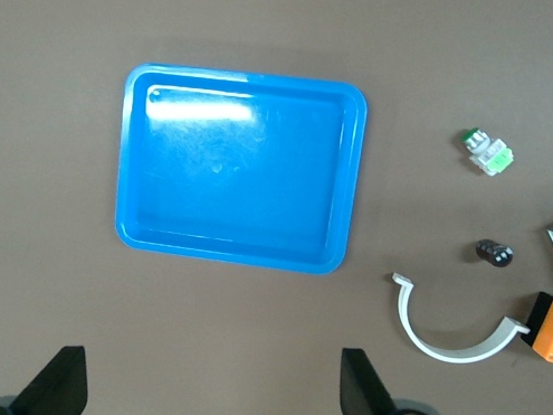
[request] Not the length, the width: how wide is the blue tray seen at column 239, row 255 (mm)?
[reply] 335 millimetres or so.
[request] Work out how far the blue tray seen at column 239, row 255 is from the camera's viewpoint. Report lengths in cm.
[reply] It's roughly 62.2 centimetres from the lens.
